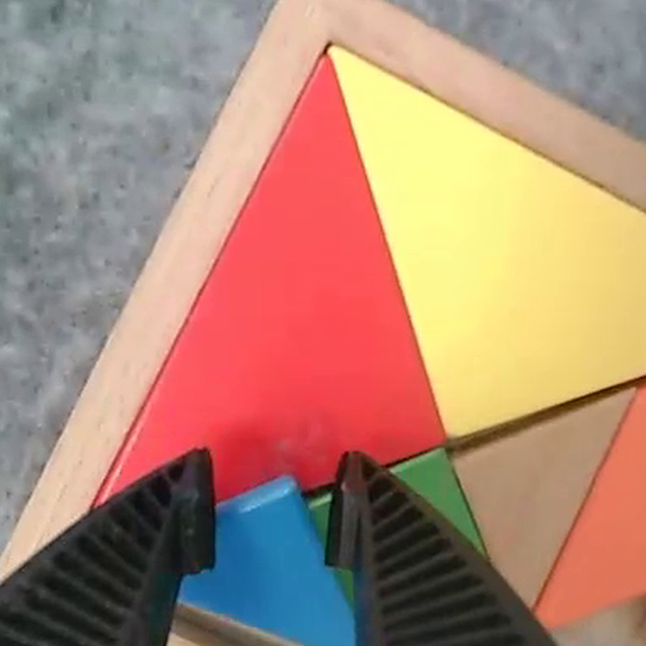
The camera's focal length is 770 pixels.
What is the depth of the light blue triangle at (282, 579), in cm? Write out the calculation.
Actual size ≈ 2.3 cm
Opposite edges: (265, 630), (307, 510)
Size in pixels = √((307 − 265)² + (630 − 510)²) = 127 px
Depth = focal length × actual size / size in pixels = 770 × 2.3 / 127 = 13.9 cm
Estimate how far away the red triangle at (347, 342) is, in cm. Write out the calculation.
Actual size ≈ 4.2 cm
Opposite edges: (211, 273), (429, 384)
Size in pixels = √((429 − 211)² + (384 − 273)²) = 245 px
Depth = focal length × actual size / size in pixels = 770 × 4.2 / 245 = 13.2 cm
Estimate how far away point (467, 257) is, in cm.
13.2
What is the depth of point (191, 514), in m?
0.11
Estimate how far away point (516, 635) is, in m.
0.09
